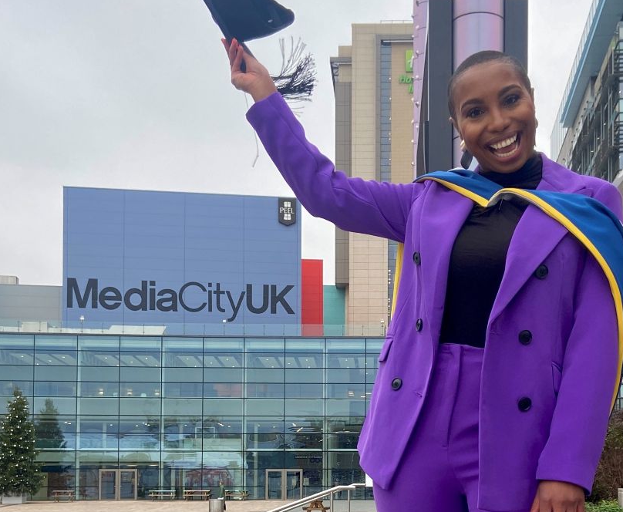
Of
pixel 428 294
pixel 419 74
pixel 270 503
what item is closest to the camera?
pixel 428 294

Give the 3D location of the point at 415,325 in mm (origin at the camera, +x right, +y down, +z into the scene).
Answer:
(227, 153, 2195)

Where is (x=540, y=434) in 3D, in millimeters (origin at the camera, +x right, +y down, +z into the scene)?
(462, 360, 2025)

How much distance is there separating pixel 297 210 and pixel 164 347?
79.2 feet

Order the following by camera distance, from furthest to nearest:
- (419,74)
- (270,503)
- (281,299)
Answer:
1. (281,299)
2. (270,503)
3. (419,74)

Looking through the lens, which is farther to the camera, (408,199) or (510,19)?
(510,19)

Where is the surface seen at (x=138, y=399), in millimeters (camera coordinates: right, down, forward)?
(-8111, 6737, 47000)

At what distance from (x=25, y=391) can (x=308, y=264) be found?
35573 millimetres

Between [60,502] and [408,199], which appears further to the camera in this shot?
[60,502]

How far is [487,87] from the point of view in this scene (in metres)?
2.24

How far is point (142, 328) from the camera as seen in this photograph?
51167 millimetres

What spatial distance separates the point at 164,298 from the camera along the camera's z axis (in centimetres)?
6659

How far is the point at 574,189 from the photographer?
88.6 inches

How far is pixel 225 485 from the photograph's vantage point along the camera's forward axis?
152ft

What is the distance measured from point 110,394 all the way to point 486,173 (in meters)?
46.3

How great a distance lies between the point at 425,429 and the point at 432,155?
21.6ft

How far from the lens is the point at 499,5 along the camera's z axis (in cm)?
909

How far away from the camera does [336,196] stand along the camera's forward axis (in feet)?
7.63

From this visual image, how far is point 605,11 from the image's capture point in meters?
52.0

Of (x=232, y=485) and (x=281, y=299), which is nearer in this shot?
(x=232, y=485)

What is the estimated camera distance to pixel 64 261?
6497 centimetres

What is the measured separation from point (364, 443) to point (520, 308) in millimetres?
475

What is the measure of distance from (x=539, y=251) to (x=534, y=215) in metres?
0.10
